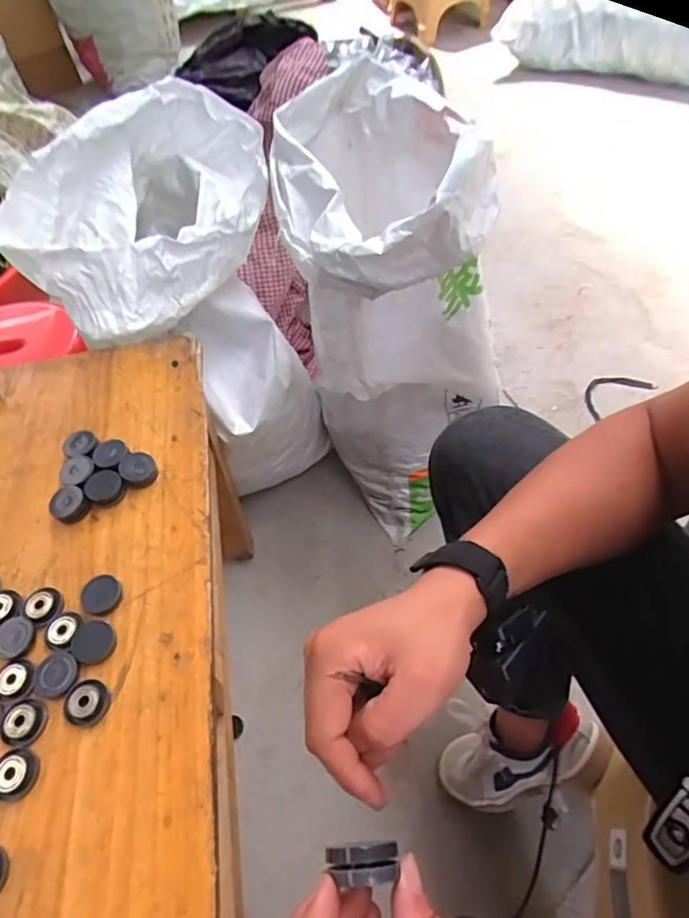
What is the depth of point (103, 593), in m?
0.451
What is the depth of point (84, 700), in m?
0.402
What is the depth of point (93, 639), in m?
0.430
